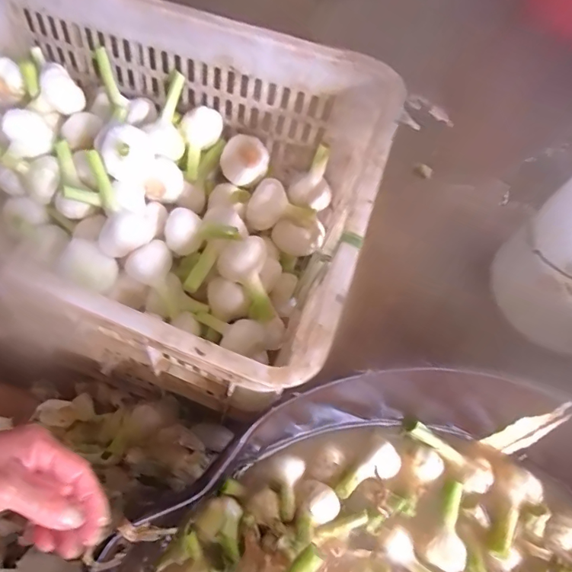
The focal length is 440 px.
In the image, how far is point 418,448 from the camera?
48.9cm

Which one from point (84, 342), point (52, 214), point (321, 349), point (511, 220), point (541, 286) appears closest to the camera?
point (321, 349)

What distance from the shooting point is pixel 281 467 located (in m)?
0.458

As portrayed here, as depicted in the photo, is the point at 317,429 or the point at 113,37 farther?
the point at 113,37

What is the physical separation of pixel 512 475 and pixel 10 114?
0.680 meters

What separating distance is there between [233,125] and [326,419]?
37.9cm

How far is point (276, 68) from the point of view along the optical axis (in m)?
0.519

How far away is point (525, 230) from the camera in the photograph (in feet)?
2.183

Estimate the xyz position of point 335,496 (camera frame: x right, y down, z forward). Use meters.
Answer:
(0.050, 0.221, 0.449)

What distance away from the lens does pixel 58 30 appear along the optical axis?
53.9cm

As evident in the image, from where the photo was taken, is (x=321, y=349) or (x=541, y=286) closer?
(x=321, y=349)

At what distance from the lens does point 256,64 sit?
20.53 inches

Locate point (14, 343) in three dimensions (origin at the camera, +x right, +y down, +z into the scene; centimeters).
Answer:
(-37.8, 8.0, 55.6)

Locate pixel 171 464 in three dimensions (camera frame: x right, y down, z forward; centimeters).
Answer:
(-13.8, 21.8, 49.7)

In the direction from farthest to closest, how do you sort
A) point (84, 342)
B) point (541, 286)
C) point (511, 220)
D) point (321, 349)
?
point (511, 220) → point (541, 286) → point (84, 342) → point (321, 349)

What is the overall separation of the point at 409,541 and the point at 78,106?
2.024 feet

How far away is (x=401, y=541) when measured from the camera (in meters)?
0.445

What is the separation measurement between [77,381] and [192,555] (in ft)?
0.960

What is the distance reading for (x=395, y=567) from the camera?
0.434m

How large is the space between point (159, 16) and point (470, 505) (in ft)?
1.989

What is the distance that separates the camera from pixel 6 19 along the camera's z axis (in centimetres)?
54.5

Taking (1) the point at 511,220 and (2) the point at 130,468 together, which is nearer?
(2) the point at 130,468

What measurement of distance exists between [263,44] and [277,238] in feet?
0.680
